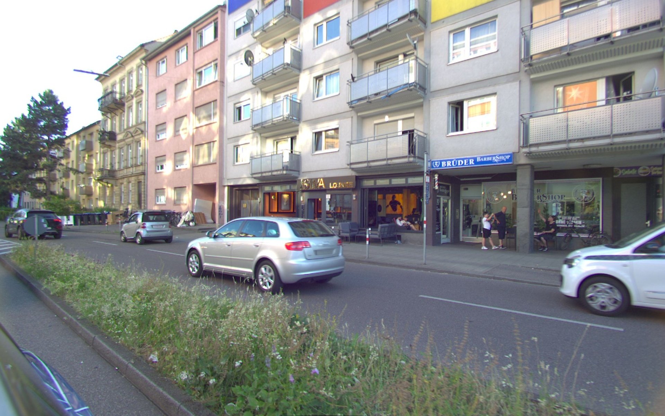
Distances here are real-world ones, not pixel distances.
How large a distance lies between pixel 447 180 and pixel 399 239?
11.5 feet

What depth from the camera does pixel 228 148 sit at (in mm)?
23901

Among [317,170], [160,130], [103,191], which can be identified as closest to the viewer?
[317,170]

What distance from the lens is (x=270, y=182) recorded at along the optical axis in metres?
20.9

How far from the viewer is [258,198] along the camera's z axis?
26.0 m

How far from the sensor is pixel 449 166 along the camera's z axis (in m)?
13.6

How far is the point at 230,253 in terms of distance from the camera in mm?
6990

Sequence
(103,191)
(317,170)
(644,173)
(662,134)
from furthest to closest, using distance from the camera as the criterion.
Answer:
(103,191), (317,170), (644,173), (662,134)

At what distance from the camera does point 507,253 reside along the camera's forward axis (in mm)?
11952

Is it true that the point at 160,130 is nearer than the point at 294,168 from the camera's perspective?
No

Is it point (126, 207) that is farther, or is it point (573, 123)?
point (126, 207)

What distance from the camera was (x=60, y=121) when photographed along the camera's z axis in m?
41.9

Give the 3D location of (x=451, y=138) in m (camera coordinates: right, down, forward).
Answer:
(4.93, -2.64, 13.73)

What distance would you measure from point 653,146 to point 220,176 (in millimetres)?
22187

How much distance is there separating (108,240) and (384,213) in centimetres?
1551

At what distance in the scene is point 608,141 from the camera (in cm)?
993

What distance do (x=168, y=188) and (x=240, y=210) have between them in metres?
9.52

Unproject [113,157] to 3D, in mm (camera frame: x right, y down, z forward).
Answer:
(-24420, -5505, 39498)

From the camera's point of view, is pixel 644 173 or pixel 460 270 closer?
pixel 460 270

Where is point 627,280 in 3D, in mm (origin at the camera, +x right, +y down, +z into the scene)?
(4477, 1074, 5152)

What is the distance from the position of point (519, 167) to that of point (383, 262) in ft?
22.7

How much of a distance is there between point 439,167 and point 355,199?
460cm

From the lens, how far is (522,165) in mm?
12257
